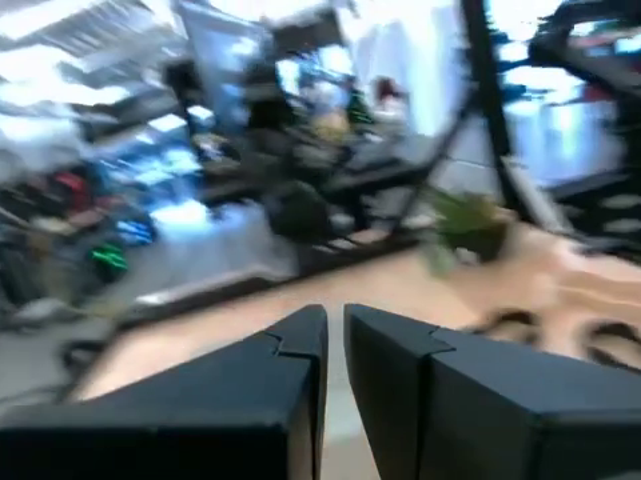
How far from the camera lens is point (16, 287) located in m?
3.976

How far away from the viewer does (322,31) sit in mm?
3429

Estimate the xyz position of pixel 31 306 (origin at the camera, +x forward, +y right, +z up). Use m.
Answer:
(4.039, -2.857, -0.653)

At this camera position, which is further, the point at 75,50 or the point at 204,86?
the point at 75,50

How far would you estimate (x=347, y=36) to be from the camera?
3.447 metres

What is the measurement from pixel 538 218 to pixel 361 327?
0.676 metres

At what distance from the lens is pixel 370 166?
1220 mm

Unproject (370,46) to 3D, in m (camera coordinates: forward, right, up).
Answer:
(3.469, 0.390, 1.540)

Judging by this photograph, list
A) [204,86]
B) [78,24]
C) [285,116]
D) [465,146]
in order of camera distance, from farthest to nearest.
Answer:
[78,24]
[204,86]
[465,146]
[285,116]

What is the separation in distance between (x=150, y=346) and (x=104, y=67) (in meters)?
4.179

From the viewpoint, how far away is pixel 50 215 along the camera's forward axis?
13.648 ft

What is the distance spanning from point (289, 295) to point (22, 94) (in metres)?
4.474

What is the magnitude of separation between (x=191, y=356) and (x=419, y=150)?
951mm

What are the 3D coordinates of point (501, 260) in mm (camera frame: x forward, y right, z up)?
(606, 245, -28)

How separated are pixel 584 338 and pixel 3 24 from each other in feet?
16.364

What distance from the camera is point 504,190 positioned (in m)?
0.742

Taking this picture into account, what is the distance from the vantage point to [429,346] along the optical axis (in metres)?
0.070

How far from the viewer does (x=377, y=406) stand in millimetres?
82

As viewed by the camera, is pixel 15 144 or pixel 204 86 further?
pixel 15 144

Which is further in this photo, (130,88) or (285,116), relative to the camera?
(130,88)

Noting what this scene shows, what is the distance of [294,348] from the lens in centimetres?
6.7

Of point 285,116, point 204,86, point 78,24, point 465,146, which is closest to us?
point 285,116

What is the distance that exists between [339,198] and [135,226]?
3692mm
